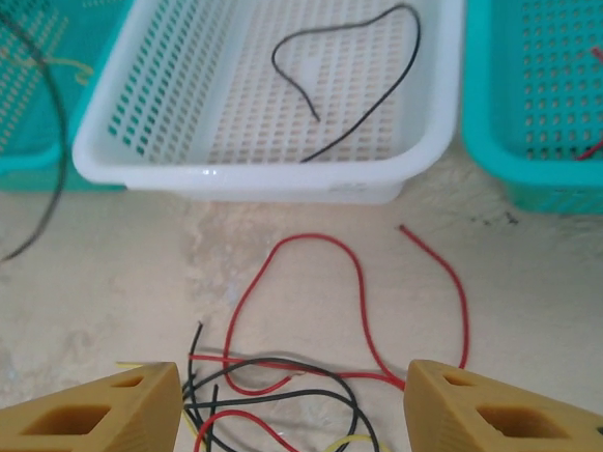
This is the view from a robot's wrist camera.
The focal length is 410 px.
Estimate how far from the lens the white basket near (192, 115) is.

From the viewpoint of this photo, the white basket is 39.1 cm away.

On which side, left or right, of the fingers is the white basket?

To reach the white basket, the hand has to go left.

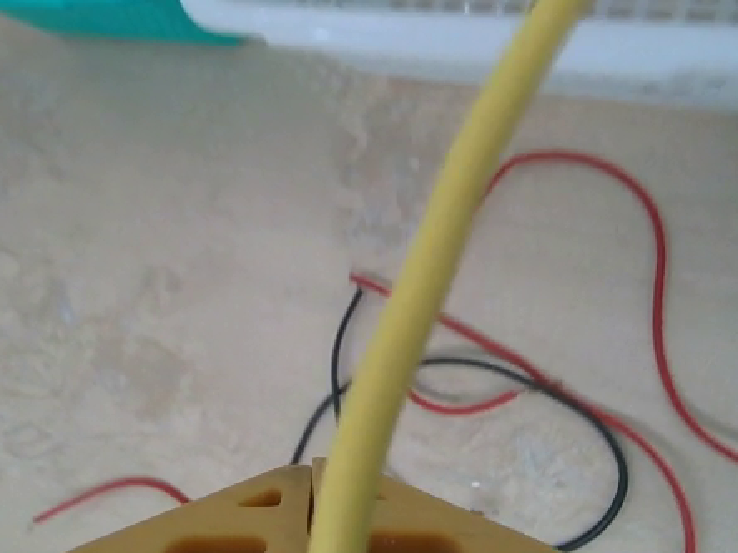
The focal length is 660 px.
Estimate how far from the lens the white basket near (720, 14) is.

From the viewpoint of this photo, the white basket is 27.0 cm away.

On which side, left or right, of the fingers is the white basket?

To reach the white basket, the hand has to go right.

